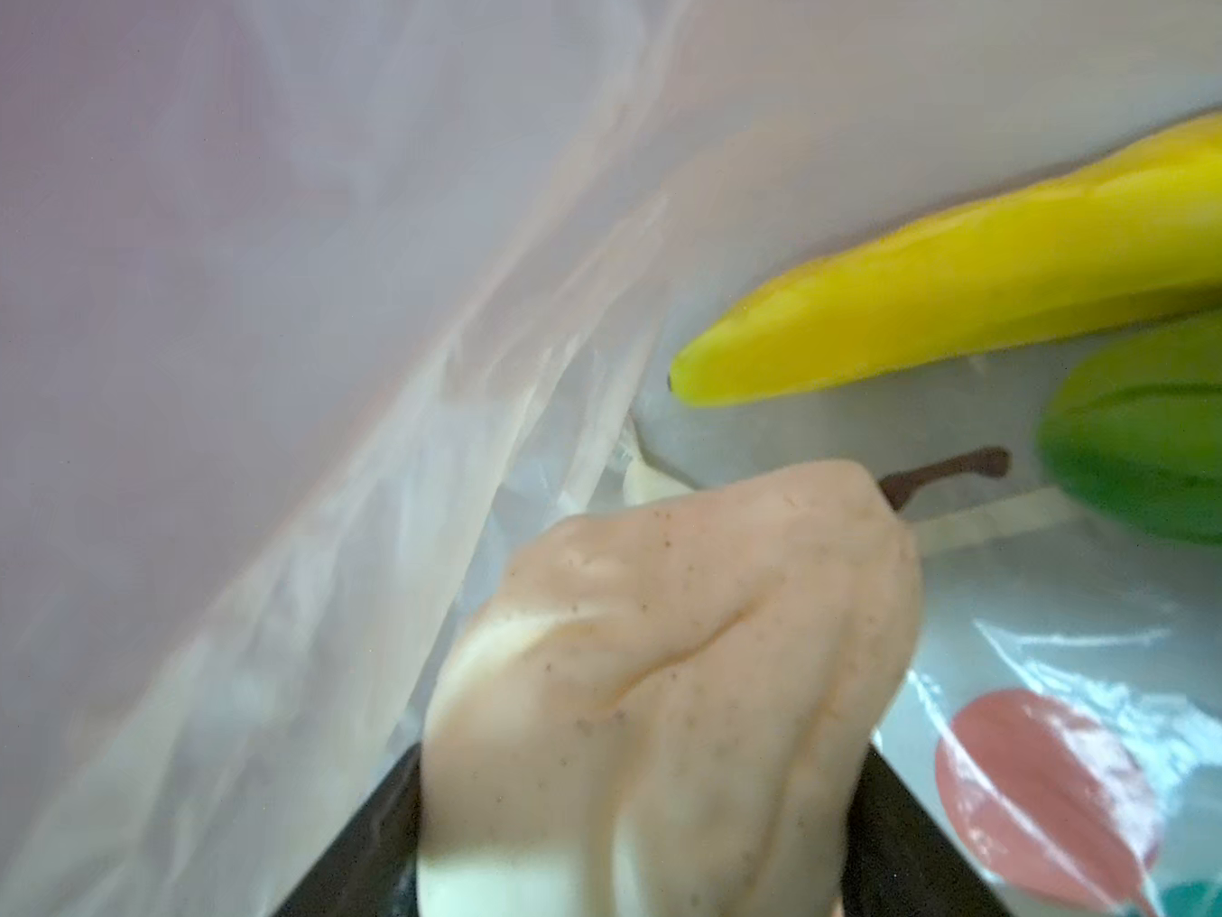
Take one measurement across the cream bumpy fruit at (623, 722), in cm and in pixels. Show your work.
Real span ≈ 6.4 cm
Opposite edges: (427, 722), (876, 722)
Apparent span = 876 − 427 = 449 px
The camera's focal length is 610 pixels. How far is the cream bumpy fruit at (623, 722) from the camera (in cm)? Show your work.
Distance = focal length × real span / apparent span = 610 × 6.4 / 449 = 8.7 cm
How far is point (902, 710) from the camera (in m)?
0.16
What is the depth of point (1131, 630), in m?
0.13
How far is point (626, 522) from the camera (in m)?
0.10
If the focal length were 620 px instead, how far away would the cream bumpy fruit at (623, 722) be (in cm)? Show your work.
Distance = focal length × real span / apparent span = 620 × 6.4 / 449 = 8.8 cm
